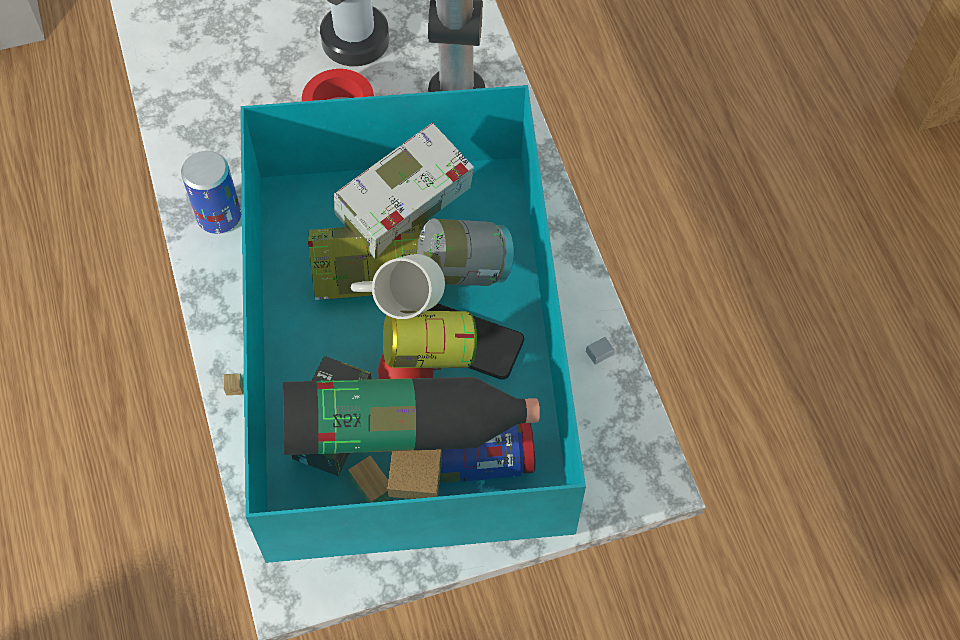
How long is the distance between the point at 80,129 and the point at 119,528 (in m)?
0.964

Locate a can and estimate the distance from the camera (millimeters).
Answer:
(430, 340), 1661 millimeters

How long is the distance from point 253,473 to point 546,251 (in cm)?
47.7

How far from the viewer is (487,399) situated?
5.170 feet

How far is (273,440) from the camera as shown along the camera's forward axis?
1.748m

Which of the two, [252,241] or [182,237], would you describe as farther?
[182,237]

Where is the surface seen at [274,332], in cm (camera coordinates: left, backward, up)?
(28.7, -182.6, -1.7)

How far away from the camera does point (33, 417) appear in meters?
2.607

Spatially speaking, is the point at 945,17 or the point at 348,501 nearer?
the point at 348,501

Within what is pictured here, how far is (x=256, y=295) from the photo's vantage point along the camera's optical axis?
5.825 feet

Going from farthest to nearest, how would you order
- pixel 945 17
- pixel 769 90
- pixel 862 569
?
pixel 769 90 → pixel 945 17 → pixel 862 569

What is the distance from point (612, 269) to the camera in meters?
2.777

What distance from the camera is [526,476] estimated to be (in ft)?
5.662

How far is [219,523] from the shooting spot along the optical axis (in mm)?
2503

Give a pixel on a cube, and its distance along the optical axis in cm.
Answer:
(233, 384), 176.6 cm

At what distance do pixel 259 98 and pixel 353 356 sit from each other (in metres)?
0.479

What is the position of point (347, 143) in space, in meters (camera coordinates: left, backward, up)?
(0.192, -1.898, 0.256)

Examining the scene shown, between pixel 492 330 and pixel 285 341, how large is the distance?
289 mm

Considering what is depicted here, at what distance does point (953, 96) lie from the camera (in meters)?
2.865
